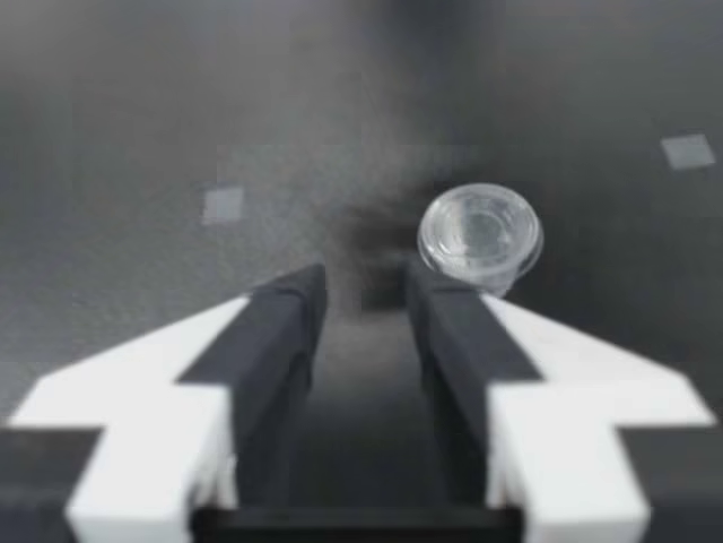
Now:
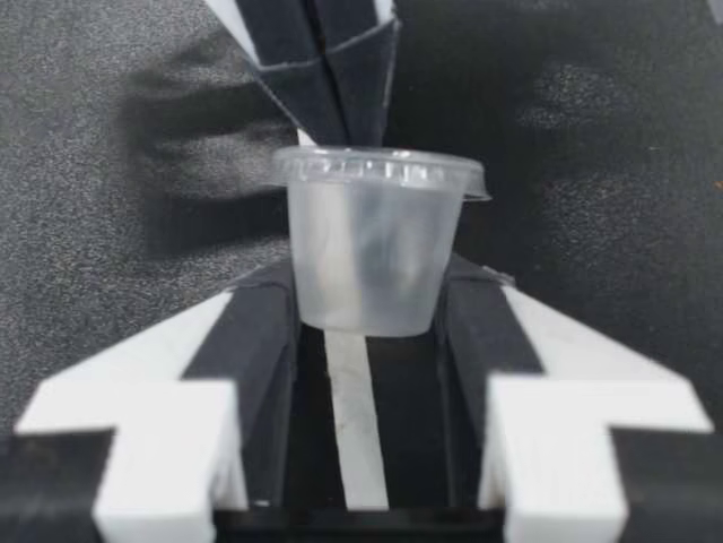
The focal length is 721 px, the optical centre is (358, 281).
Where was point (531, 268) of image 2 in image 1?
[553, 276]
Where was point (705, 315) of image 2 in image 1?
[646, 301]
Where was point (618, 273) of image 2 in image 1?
[600, 281]
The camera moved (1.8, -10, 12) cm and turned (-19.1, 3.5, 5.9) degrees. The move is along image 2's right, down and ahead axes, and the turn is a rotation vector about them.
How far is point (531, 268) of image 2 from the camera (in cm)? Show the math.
Same point in image 1: (553, 276)
Lens distortion: small
Corrected for the turn = (553, 276) rotated by (19.1, -3.5, -5.9) degrees = (503, 9)
Parallax in y = 9 - 268 = -259 px
Pixels from centre = 9 - 281 = -272 px
Depth = (focal length × move down - pixels from centre × move ahead) / parallax = (721 × (-10) - (-272) × 12) / (-259) = (-7210 - (-3264)) / (-259) = -3946 / (-259) = 15.2 cm
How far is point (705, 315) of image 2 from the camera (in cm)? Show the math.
Same point in image 1: (646, 301)
Lens distortion: small
Corrected for the turn = (646, 301) rotated by (19.1, -3.5, -5.9) degrees = (598, 27)
Parallax in y = 27 - 315 = -288 px
Pixels from centre = 27 - 281 = -254 px
Depth = (focal length × move down - pixels from centre × move ahead) / parallax = (721 × (-10) - (-254) × 12) / (-288) = (-7210 - (-3048)) / (-288) = -4162 / (-288) = 14.5 cm
